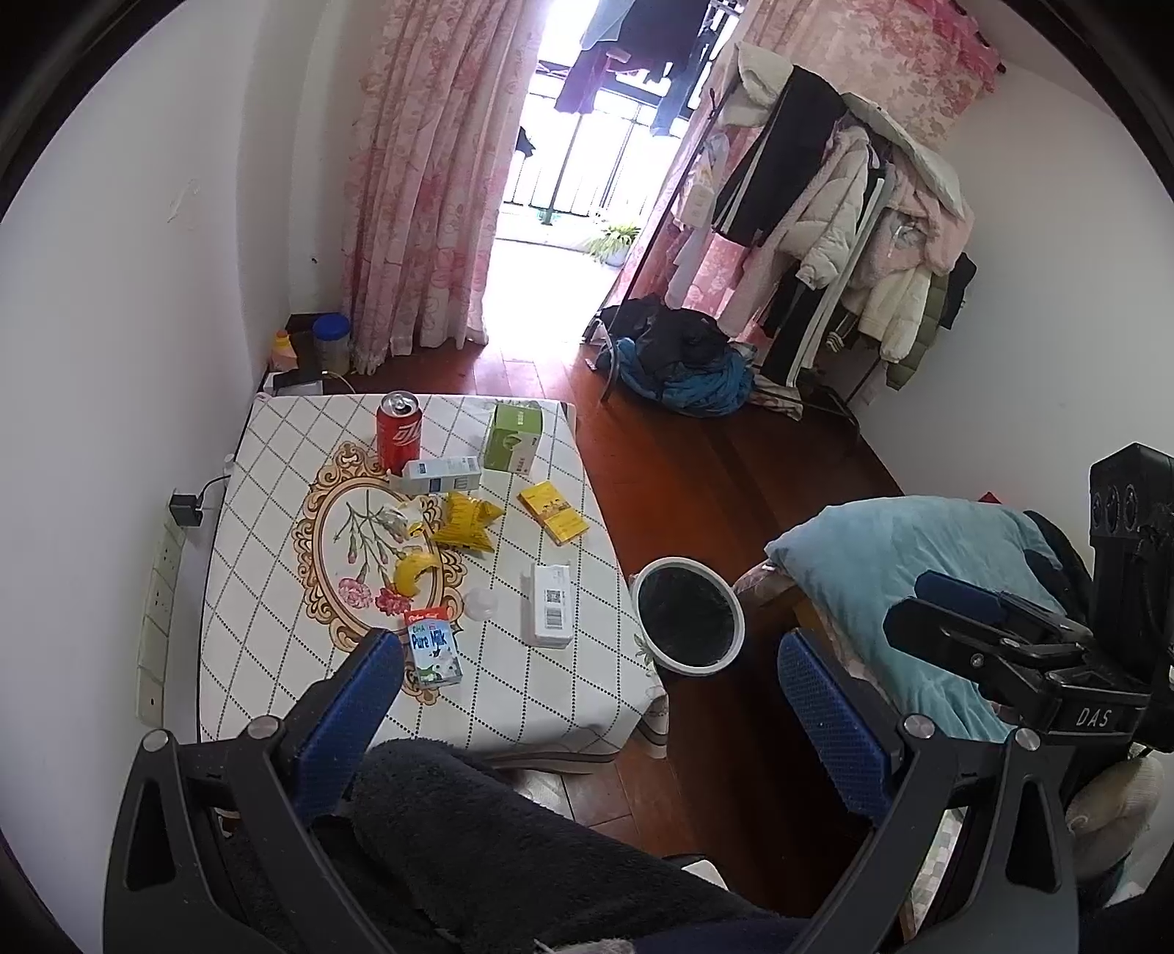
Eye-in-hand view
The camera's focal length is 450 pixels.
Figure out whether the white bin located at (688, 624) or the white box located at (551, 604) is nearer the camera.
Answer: The white box
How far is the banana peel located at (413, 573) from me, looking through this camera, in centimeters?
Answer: ~49.6 centimeters
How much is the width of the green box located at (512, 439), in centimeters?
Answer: ~7.3 centimeters
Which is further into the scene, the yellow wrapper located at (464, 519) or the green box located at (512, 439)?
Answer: The green box
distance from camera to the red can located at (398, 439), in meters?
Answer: ~0.548 meters
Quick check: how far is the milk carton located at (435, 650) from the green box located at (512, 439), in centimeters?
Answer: ~31.3 centimeters
